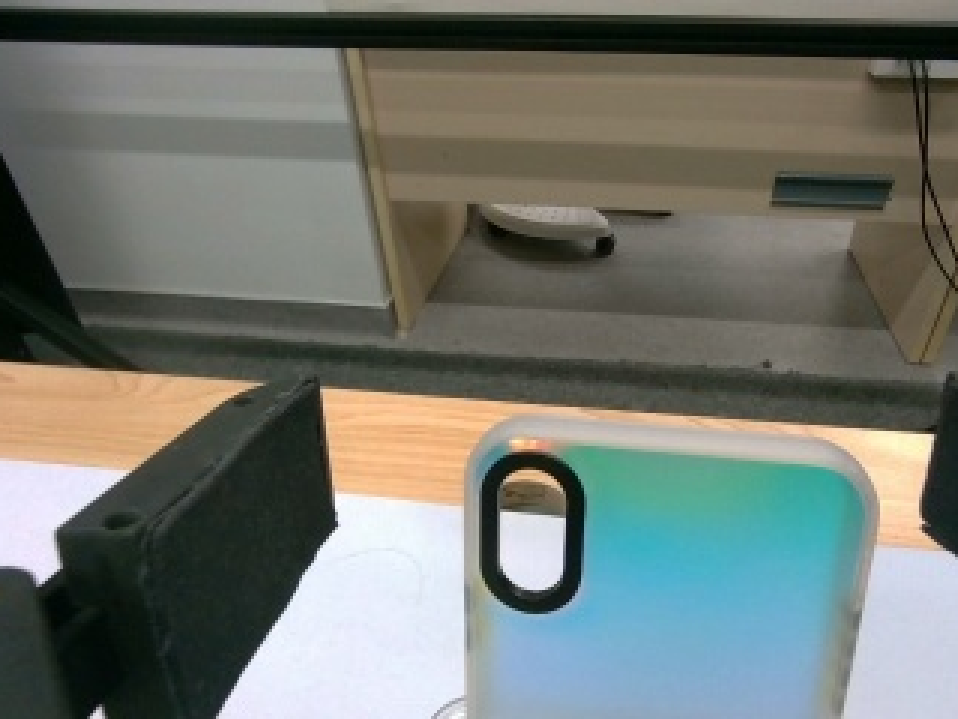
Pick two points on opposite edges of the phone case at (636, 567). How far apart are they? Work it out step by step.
Actual size ≈ 7.4 cm
Opposite edges: (465, 567), (869, 567)
Size in pixels = 869 - 465 = 404 px
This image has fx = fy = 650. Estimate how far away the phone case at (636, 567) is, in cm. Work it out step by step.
Depth = focal length * actual size / size in pixels = 650 * 7.4 / 404 = 11.9 cm
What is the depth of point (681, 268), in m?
1.819
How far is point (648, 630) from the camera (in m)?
0.126
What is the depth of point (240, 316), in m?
1.553
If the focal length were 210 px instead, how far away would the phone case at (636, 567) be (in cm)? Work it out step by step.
Depth = focal length * actual size / size in pixels = 210 * 7.4 / 404 = 3.8 cm
